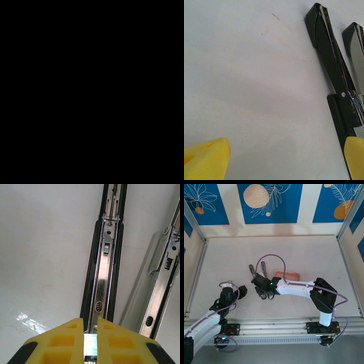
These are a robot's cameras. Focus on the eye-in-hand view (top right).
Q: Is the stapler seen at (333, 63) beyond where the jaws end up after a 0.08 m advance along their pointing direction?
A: yes
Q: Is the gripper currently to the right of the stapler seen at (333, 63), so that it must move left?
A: no
